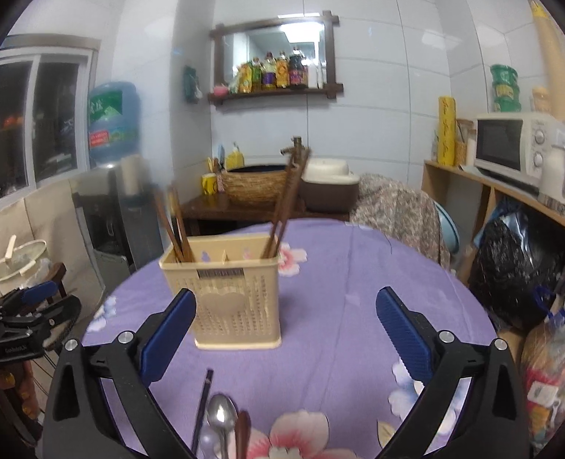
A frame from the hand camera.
camera to the chopstick near 202,407 distance pls
I need it in centimeters. Answer in JSON.
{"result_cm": 20.0}
